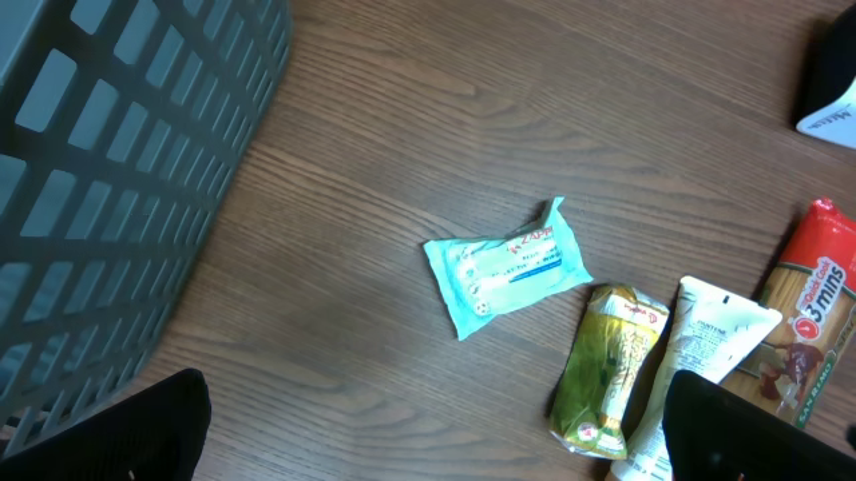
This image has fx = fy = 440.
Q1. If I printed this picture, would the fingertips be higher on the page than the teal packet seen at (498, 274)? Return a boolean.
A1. false

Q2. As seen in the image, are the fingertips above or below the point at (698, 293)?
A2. below

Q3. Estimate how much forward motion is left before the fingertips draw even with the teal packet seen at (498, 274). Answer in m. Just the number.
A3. 0.231

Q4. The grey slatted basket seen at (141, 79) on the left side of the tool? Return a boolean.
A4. true

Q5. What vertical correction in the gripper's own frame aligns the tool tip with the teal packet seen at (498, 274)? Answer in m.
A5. 0.104 down

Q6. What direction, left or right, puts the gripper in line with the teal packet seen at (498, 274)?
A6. right

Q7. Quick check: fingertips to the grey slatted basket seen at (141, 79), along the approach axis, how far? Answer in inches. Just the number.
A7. 4.6

